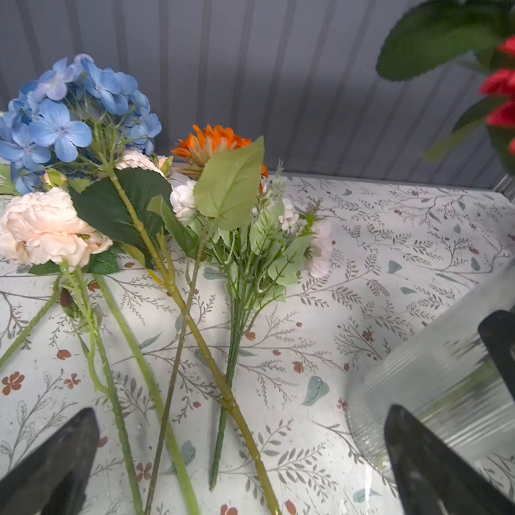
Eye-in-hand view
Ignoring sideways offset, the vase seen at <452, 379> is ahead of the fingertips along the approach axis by 7.2 cm.
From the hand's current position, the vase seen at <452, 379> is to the right.
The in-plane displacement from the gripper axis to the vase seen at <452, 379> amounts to 14.0 cm right and 6.4 cm down.
